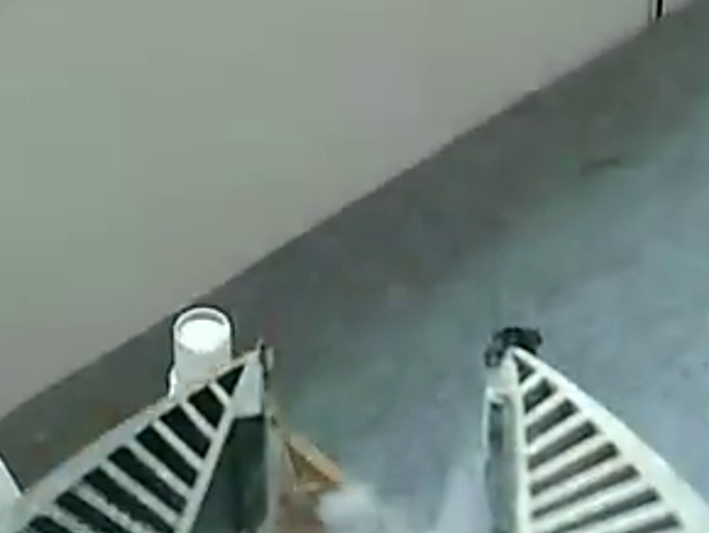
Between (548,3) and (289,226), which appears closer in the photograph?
(289,226)

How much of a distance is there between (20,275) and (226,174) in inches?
4.75

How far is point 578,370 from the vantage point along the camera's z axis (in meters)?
0.50

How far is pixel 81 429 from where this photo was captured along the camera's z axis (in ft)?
1.75

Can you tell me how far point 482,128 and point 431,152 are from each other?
1.57 inches

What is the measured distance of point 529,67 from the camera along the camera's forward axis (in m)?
0.70

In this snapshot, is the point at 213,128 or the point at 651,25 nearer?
the point at 213,128

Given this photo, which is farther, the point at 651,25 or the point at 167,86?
the point at 651,25

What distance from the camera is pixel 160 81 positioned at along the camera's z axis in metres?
0.54

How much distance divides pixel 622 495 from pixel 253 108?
49.6 centimetres

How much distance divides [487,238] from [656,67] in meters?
0.20

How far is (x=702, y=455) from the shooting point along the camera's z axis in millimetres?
443

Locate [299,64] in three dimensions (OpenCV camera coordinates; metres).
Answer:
(-0.030, -0.109, 0.589)

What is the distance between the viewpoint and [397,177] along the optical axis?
26.05 inches

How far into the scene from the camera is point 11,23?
482mm

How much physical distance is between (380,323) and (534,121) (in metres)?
0.20

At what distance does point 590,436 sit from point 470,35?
1.877 feet

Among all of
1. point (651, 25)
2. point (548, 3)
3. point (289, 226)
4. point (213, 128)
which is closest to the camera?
point (213, 128)

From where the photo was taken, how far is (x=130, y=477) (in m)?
0.11

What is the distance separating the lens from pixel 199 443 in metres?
0.12

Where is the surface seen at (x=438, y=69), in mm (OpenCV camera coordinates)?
(50, -117, 652)

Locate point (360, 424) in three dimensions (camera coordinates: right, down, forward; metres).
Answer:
(0.003, 0.070, 0.497)

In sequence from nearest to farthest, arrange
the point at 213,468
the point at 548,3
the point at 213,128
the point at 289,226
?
the point at 213,468 → the point at 213,128 → the point at 289,226 → the point at 548,3
